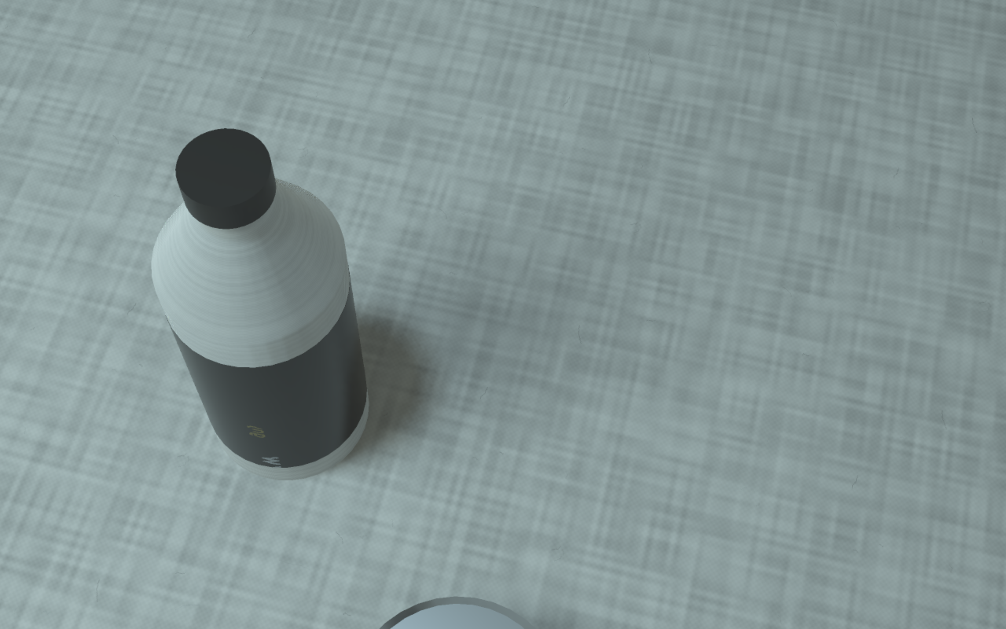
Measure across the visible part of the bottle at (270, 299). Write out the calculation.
Physical size ~ 6.6 cm
Opposite edges: (175, 338), (348, 268)
Size in pixels = sqrt((348 - 175)**2 + (338 - 268)**2) = 187 px
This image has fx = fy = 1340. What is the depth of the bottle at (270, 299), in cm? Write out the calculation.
Distance from the camera = focal length * physical size / size in pixels = 1340 * 6.6 / 187 = 47.3 cm
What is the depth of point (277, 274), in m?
0.447
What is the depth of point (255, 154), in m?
0.426
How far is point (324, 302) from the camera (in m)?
0.464
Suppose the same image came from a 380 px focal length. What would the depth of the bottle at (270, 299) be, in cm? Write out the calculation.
Distance from the camera = focal length * physical size / size in pixels = 380 * 6.6 / 187 = 13.4 cm
